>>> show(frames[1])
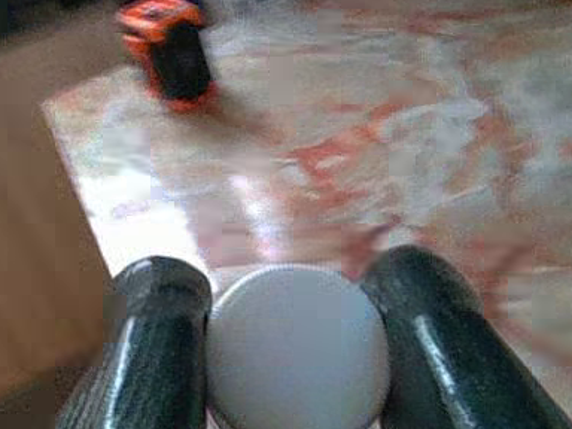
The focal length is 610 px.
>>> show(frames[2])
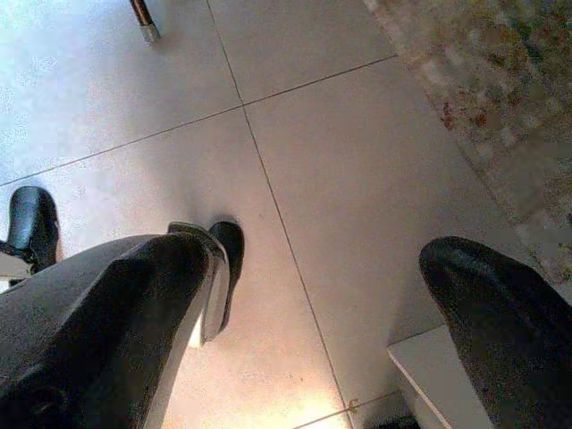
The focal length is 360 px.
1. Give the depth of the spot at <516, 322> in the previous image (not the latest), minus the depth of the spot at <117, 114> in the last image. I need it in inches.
-11.6 inches.
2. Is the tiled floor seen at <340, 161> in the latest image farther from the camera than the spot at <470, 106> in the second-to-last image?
Yes.
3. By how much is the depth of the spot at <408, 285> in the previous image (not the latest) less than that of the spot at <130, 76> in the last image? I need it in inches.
20.8 inches.
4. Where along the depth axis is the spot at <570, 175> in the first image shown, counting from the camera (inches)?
15.9 inches.
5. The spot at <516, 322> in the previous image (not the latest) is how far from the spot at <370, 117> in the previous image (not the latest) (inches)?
9.8 inches.
